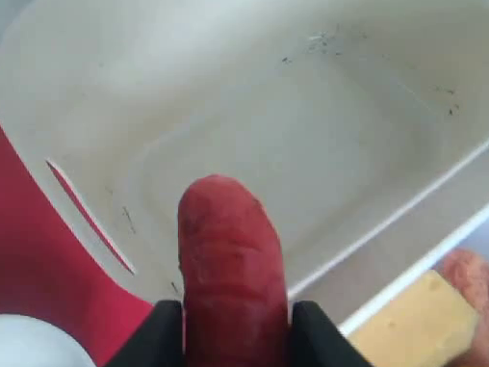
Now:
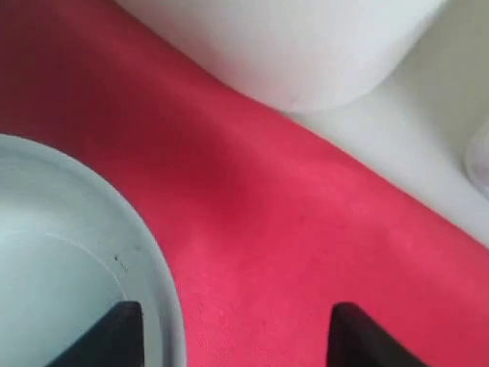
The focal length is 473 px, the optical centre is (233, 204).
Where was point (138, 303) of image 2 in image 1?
on the gripper
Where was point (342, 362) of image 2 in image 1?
on the gripper
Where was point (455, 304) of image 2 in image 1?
out of view
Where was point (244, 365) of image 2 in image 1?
out of view
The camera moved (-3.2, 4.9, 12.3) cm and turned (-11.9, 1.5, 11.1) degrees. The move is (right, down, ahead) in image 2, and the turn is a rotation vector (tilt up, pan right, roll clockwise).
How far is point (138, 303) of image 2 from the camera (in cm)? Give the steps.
Same point in image 1: it moves with the camera, so can't triangulate
Depth ~ 11.4 cm
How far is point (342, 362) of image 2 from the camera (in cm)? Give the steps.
Same point in image 1: it moves with the camera, so can't triangulate
Depth ~ 10.6 cm
